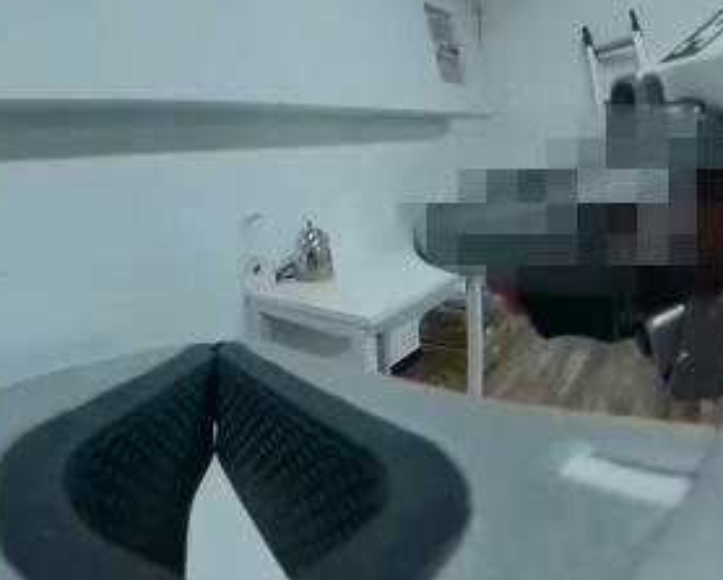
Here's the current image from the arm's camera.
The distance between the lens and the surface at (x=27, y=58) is 627 millimetres.
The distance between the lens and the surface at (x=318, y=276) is 1582 millimetres.
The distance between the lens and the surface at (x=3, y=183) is 754 millimetres.
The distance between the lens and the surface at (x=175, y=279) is 1244 millimetres.
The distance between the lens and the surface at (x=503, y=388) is 2158 millimetres.
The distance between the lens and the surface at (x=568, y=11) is 2496 millimetres.
